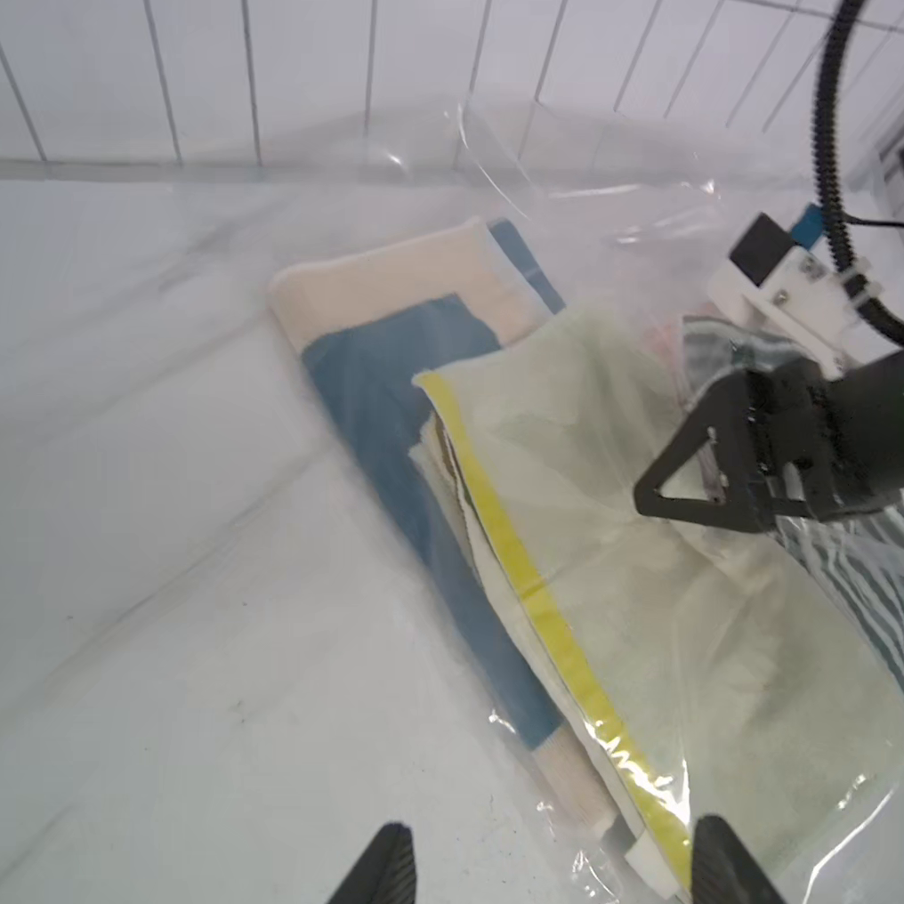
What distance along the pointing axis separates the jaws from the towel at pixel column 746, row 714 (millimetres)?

198 mm

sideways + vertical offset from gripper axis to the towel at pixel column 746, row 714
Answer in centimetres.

Right 13.1 cm, down 17.5 cm

